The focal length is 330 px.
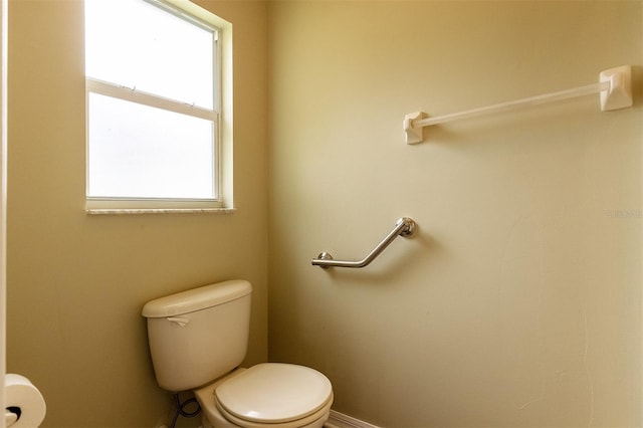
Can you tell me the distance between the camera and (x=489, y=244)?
111cm

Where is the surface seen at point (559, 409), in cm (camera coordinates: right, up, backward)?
(72, -59, -101)

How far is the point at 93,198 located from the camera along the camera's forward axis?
112 cm

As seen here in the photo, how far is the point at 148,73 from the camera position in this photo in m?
1.29

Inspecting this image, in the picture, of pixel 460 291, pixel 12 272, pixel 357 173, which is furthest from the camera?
pixel 357 173

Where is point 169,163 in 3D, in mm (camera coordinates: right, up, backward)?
(-621, 207, -1358)

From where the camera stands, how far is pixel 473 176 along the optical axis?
113 centimetres

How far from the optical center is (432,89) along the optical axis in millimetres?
1206

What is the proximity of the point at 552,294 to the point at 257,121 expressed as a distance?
1.37 metres

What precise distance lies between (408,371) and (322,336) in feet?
1.33

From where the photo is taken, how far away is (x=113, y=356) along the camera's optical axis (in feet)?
3.67

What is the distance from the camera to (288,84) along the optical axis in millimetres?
1588

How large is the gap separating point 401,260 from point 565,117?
2.26ft

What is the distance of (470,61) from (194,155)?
3.74ft

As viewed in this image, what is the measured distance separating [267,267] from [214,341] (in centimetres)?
52

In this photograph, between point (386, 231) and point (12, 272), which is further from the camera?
point (386, 231)

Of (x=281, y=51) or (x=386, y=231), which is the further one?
(x=281, y=51)

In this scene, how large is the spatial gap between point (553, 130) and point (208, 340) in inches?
52.2

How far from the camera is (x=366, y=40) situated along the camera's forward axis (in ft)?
4.45

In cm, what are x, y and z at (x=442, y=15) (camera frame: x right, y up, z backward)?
(43, 70, -118)

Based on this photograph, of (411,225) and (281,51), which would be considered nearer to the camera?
(411,225)

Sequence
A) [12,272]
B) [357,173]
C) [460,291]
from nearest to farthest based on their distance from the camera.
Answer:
1. [12,272]
2. [460,291]
3. [357,173]

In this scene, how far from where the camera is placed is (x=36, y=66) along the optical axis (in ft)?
3.13
